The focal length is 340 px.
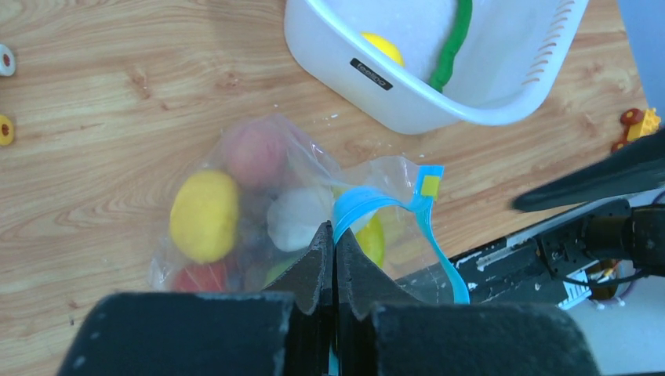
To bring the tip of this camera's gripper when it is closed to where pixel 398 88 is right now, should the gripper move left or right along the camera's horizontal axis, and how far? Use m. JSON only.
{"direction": "right", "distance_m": 0.057}

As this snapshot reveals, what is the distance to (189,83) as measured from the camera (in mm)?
359

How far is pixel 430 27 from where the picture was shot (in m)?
0.46

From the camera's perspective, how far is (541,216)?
0.49 meters

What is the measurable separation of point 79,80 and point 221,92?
132 mm

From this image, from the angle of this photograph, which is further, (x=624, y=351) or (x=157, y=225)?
(x=624, y=351)

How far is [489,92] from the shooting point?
14.26 inches

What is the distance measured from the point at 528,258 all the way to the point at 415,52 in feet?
1.07

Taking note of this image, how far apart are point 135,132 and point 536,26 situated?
44.6 centimetres

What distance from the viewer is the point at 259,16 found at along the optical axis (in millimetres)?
390

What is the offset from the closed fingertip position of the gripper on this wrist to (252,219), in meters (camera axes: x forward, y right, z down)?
(0.185, -0.083, 0.011)

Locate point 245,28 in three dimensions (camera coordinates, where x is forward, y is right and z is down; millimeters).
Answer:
(383, -106, -185)

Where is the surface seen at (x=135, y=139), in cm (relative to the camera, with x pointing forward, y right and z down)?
(33.8, -20.5, -5.2)

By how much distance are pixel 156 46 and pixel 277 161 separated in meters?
0.18

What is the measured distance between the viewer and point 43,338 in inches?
11.84

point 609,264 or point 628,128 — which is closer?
point 609,264

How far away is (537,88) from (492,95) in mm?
46

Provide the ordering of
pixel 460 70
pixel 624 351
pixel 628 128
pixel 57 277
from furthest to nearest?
pixel 628 128, pixel 624 351, pixel 460 70, pixel 57 277

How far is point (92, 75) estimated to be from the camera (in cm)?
33.1

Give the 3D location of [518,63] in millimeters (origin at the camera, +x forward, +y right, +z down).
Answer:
(359, 192, -136)

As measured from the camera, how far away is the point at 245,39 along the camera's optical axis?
382mm

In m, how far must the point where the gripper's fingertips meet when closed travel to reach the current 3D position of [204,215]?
0.20

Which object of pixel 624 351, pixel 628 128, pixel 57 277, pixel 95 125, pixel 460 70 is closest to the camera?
pixel 57 277

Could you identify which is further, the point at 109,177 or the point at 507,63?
the point at 507,63

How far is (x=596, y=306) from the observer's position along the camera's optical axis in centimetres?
50.8

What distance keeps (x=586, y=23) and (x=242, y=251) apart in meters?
0.66

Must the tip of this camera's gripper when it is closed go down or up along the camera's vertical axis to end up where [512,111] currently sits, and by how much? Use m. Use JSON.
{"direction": "up", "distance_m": 0.089}
